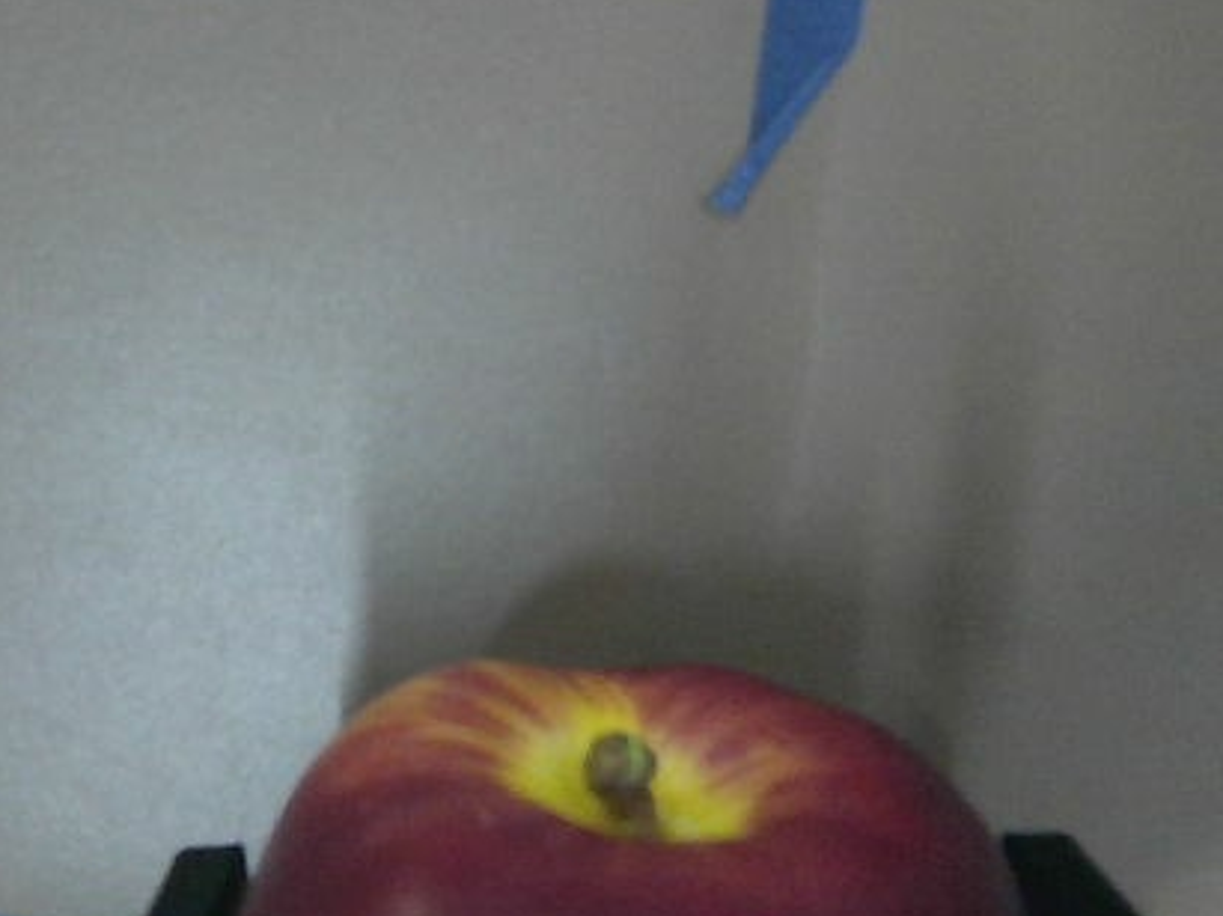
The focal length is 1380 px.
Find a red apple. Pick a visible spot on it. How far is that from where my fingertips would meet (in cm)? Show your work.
Where the fingertips would meet: pixel (616, 884), depth ≈ 16.0 cm
Red apple: pixel (546, 884), depth ≈ 12.6 cm
Ahead = object depth - fingertip depth = 12.6 - 16.0 = -3.4 cm
Right of the fingertips ≈ -0.9 cm
Down from the fingertips ≈ -1.2 cm
Distance = √(ahead² + right² + down²) = √((-3.4)² + (-0.9)² + (-1.2)²) = 3.7 cm
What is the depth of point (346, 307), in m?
0.16
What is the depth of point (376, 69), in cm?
15.2
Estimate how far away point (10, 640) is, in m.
0.17
